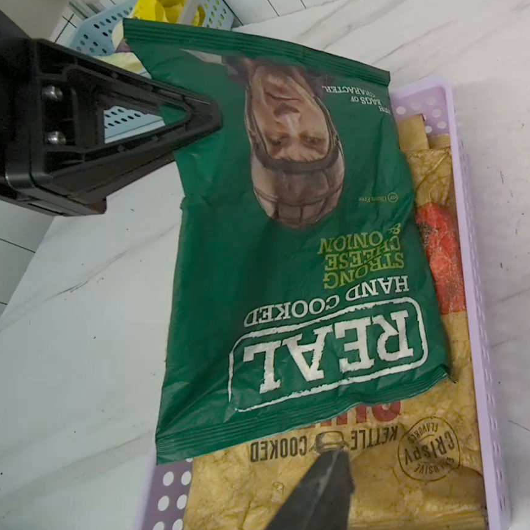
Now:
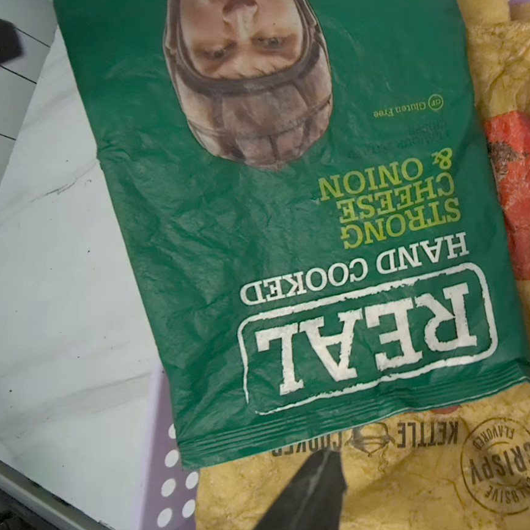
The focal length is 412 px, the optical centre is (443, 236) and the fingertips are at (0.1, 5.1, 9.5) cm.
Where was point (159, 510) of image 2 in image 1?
[154, 522]
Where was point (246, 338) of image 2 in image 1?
[236, 351]
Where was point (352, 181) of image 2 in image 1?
[338, 242]
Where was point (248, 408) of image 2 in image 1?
[229, 405]
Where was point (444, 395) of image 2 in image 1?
[388, 396]
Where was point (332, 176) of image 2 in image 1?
[329, 238]
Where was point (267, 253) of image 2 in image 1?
[269, 289]
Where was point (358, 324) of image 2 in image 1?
[328, 335]
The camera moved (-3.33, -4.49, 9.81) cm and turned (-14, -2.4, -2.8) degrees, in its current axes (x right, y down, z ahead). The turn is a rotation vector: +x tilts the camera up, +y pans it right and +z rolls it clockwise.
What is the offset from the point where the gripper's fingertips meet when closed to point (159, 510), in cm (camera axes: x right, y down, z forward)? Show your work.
Match in image 1: (154, 522)
Lens distortion: small
Without the rotation = (154, 522) rotated by (14, 2.4, 2.8) degrees = (201, 376)
Shift in y = 376 - 510 = -134 px
Pixels from centre = 376 - 236 = 140 px
Depth = (focal length × move down - pixels from centre × move ahead) / shift = (412 × (-4.49) - 140 × 9.81) / (-134) = (-1849.88 - 1373.4) / (-134) = -3223.28 / (-134) = 24.1 cm
Right of the camera ≈ -16.7 cm
Down from the camera ≈ 15.0 cm
Offset = (right, down, depth) - fingertips = (-16.7, 15.0, 24.1) - (0.1, 5.1, 9.5) = (-16.8, 9.9, 14.6) cm
If I closed now, would that point be between the fingertips? no
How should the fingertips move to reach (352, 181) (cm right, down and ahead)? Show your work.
Match in image 1: (338, 242)
Lens distortion: small, but non-square pixels can throw off triangulation
Depth ≈ 20.3 cm
Right of the camera = (x - centre x) × depth / focal length = (352 - 443) × 20.3 / 412 = -4.5 cm
Down from the camera = (y - centre y) × depth / focal length = (181 - 236) × 20.3 / 412 = -2.7 cm
Offset = (right, down, depth) - fingertips = (-4.5, -2.7, 20.3) - (0.1, 5.1, 9.5) = (-4.6, -7.8, 10.8) cm
If I closed now, would that point be between the fingertips? no
